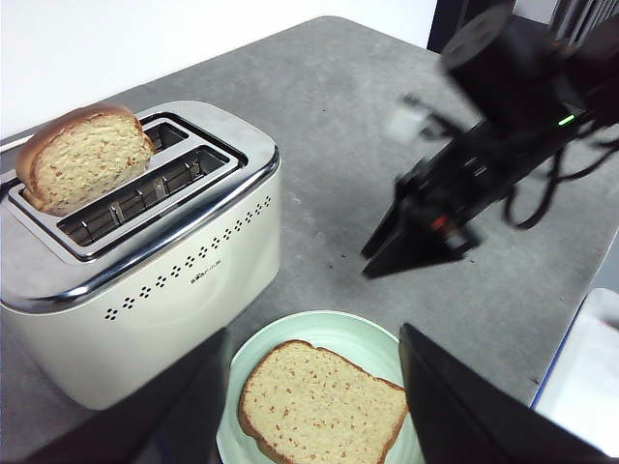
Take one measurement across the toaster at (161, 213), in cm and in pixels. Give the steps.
Real span ≈ 25.3 cm
Endpoints: (7, 325), (269, 136)
Span in the image = √((269 − 7)² + (325 − 136)²) = 323 px
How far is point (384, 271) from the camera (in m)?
0.419
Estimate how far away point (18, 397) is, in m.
0.411
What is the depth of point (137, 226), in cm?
32.3
